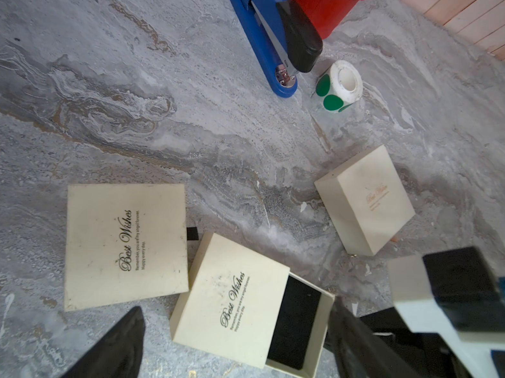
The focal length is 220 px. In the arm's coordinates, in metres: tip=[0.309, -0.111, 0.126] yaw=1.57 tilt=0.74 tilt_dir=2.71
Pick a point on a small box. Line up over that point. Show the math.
Small box: at (363, 194)
Spot straight below the gripper: (201, 279)
Offset right in the picture: about 0.178 m
Offset up in the picture: about 0.072 m
Picture right, in the arm's axes = (cos(yaw), sin(yaw)) = (cos(1.57), sin(1.57)) = (0.001, 1.000)
Picture up, in the arm's axes = (-sin(yaw), cos(yaw)) = (-1.000, 0.001)
Move = offset right * picture right + offset up * picture up = 0.178 * (0.001, 1.000) + 0.072 * (-1.000, 0.001) = (-0.072, 0.178) m
Target = tip + move = (0.309, -0.111) + (-0.072, 0.178) = (0.237, 0.067) m
Length of the move = sqrt((-0.072)^2 + 0.178^2) = 0.192 m
Lined up already (within 0.02 m)? 0.192 >= 0.02, so no
